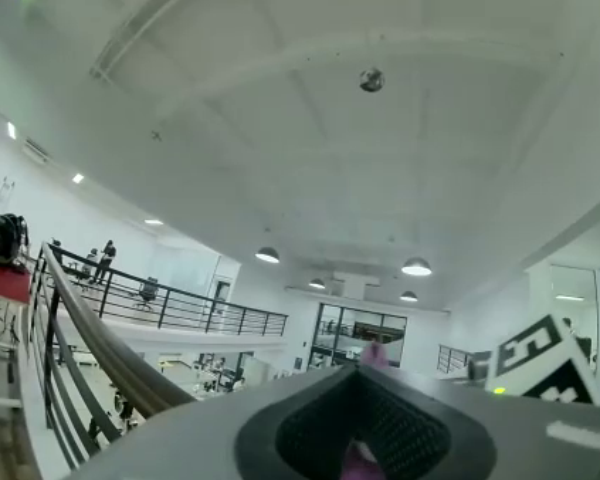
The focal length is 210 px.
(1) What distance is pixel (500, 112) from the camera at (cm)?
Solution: 160.5 centimeters
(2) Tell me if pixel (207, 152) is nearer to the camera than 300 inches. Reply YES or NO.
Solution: YES
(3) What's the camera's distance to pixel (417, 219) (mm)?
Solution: 3859 millimeters
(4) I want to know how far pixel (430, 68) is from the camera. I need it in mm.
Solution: 1652 millimeters
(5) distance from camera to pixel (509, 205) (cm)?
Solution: 194.8 centimeters
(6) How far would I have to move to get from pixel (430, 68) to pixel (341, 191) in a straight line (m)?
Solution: 2.580 meters
